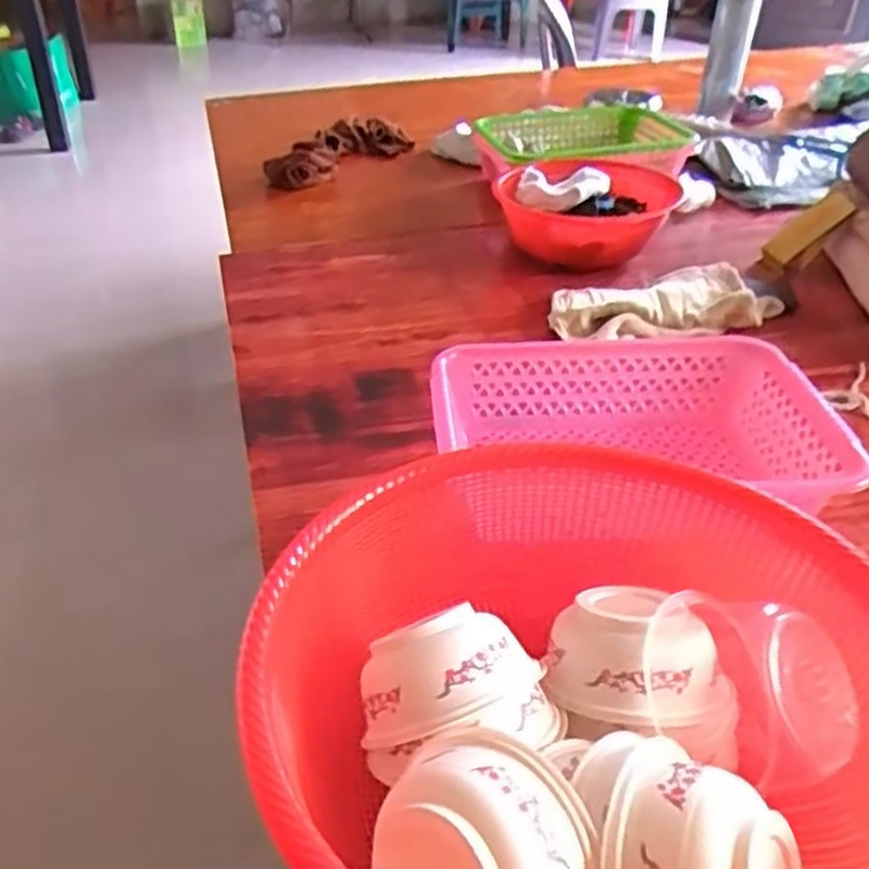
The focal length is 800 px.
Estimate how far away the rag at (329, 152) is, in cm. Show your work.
Edges: (264, 174), (399, 126)
Real size: about 25.3 cm
Size in pixels = sqrt((399 - 264)^2 + (174 - 126)^2) = 143 px
Depth = focal length * real size / size in pixels = 800 * 25.3 / 143 = 141.5 cm
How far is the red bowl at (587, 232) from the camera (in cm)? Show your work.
Edges: (492, 194), (683, 194)
Real size: about 26.1 cm
Size in pixels = 683 - 492 = 191 px
Depth = focal length * real size / size in pixels = 800 * 26.1 / 191 = 109.3 cm
